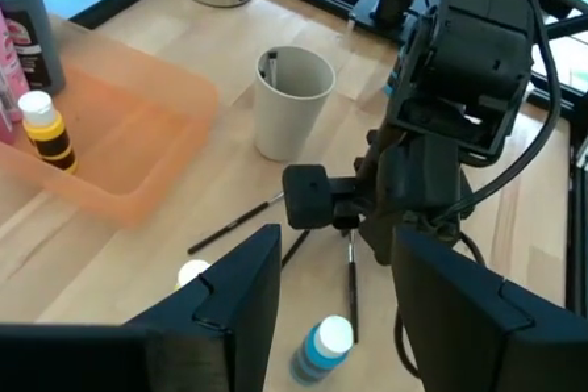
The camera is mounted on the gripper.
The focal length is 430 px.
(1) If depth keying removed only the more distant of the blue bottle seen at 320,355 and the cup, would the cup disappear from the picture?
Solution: yes
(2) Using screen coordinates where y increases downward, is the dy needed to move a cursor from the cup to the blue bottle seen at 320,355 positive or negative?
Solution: positive
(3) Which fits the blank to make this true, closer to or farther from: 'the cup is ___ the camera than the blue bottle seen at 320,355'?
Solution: farther from
